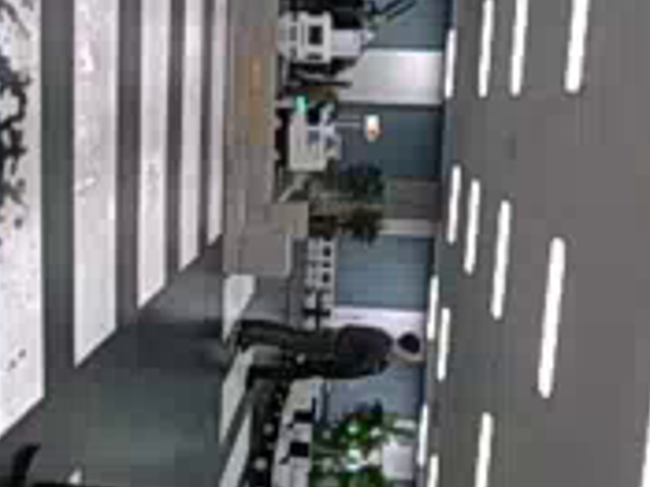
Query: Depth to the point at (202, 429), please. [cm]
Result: about 610.5 cm
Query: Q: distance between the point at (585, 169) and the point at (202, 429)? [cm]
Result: about 336.7 cm
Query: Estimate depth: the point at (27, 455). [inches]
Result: about 108.2 in
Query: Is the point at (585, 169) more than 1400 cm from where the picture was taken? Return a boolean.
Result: false
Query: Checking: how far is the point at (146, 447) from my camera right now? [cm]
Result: about 439.6 cm
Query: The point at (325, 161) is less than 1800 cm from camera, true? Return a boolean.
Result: true
